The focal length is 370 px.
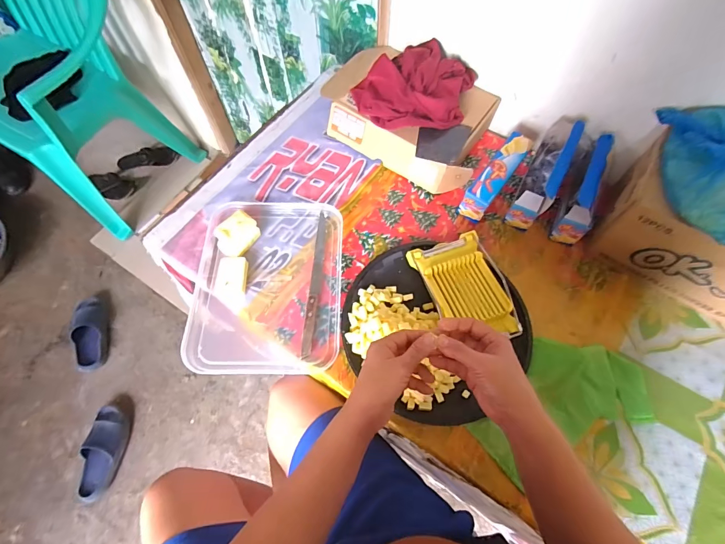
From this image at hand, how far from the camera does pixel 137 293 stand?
56.27 inches

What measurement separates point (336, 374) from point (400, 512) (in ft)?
0.66

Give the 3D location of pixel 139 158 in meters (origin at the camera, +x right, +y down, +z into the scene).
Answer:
(-1.085, -0.550, 1.779)

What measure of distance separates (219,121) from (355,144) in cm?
107.5

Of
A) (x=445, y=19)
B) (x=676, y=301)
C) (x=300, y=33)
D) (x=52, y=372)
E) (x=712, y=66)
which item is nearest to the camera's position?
(x=712, y=66)

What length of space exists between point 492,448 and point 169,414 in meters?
1.13

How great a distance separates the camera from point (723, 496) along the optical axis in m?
0.51

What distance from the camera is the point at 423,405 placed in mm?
538

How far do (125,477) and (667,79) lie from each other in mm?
1634

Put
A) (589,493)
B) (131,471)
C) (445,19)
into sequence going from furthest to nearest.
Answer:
(131,471)
(445,19)
(589,493)

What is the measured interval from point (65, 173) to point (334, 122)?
3.703 ft

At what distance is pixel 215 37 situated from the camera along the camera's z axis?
4.051 ft

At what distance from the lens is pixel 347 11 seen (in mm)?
871

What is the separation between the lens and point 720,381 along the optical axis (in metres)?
0.58

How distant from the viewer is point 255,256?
65.2cm

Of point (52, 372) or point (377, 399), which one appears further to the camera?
point (52, 372)

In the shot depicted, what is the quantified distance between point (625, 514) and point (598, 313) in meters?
0.29

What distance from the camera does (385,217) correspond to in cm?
69.2

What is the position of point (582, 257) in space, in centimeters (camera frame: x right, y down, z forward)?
(39.6, -2.6, 66.1)

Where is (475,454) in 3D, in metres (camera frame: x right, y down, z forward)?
(0.160, 0.258, 0.520)

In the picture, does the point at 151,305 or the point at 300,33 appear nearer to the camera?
the point at 300,33

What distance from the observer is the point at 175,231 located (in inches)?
26.18

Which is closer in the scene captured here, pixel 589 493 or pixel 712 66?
pixel 589 493
